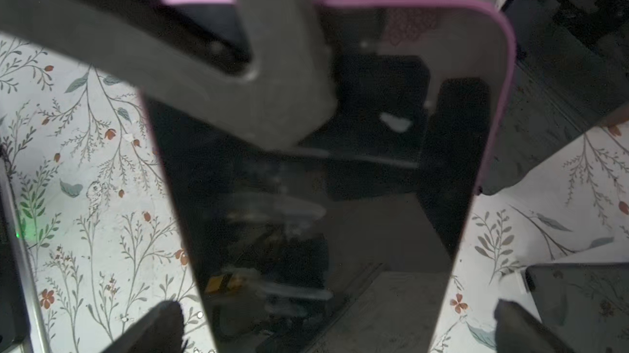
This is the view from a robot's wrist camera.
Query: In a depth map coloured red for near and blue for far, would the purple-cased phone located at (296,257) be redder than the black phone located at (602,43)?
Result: yes
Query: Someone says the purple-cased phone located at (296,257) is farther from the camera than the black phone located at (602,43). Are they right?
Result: no
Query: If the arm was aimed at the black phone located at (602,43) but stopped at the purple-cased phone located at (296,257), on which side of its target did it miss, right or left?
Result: left
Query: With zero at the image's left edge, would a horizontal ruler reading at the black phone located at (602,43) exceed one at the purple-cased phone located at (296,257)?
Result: yes
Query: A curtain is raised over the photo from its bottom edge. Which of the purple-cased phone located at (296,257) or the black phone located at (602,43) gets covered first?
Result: the purple-cased phone
